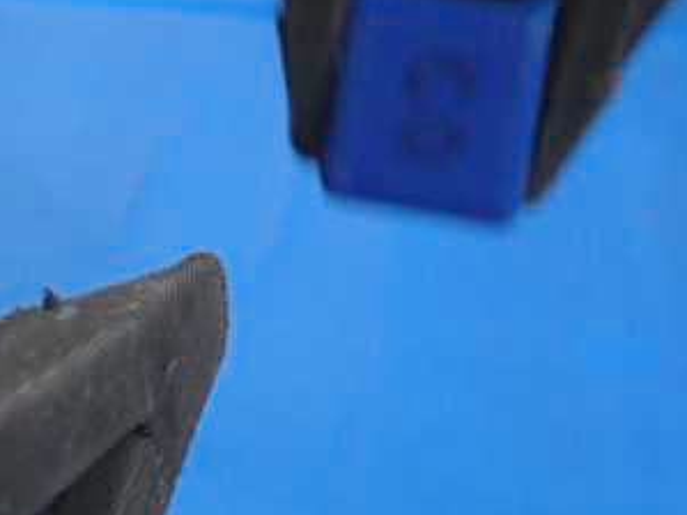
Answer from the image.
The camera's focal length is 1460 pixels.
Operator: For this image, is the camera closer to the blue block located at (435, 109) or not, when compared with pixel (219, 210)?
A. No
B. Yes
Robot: B
